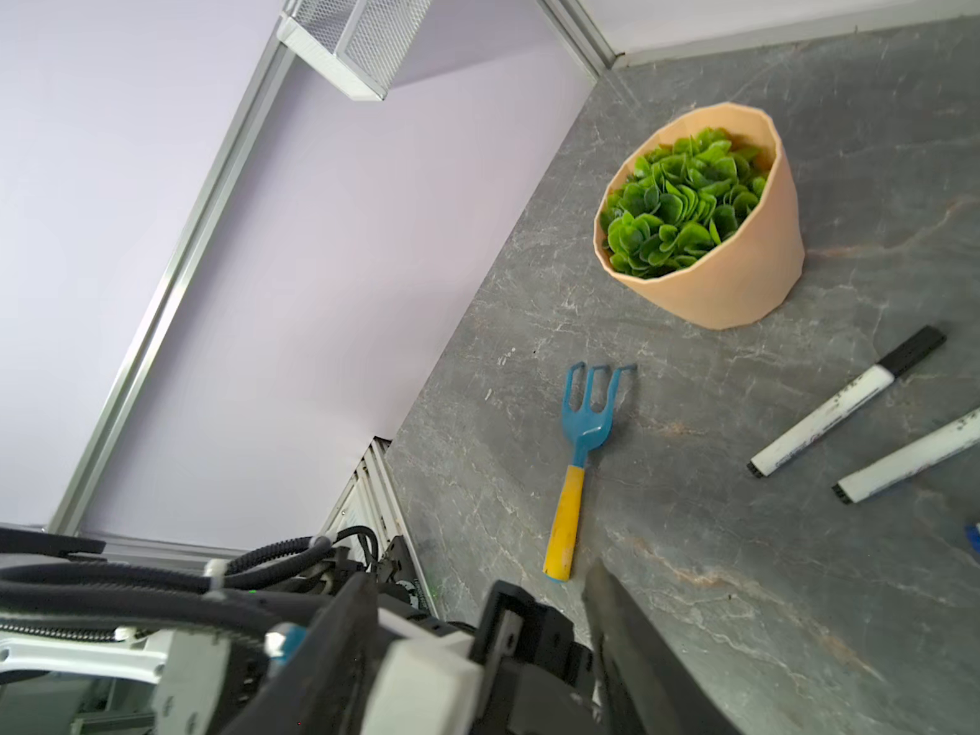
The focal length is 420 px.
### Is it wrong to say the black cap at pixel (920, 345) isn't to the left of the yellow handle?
no

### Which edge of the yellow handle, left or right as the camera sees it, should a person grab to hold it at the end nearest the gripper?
left

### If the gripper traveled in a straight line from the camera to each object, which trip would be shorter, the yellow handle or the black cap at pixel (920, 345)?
the black cap

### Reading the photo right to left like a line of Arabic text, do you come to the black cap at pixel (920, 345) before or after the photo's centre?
before

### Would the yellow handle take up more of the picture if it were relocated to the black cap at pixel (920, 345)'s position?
yes

